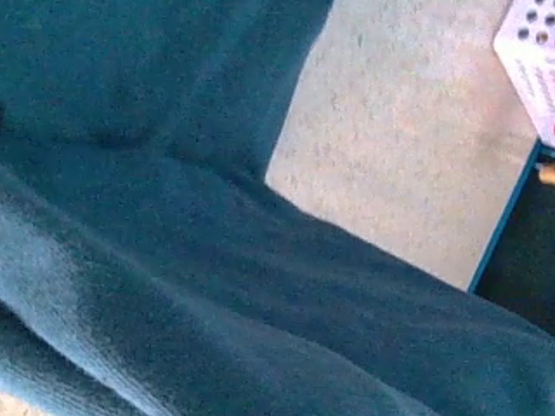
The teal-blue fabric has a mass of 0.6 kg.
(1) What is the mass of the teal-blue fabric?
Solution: 0.6 kg
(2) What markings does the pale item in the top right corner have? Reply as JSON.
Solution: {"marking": "dark round dots"}
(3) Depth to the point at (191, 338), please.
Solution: 9.9cm
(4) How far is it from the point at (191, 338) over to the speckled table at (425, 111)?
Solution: 42.5cm
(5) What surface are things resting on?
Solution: They are on a pale beige, speckled flat surface.
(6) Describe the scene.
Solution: A large piece of dark teal-blue fabric lies in folds across much of the view, over a pale speckled surface. At the right edge is part of a dark item with a blue edge, with a small orange thing by it. A pale pinkish item with dark round dots is partly visible in the top right corner.
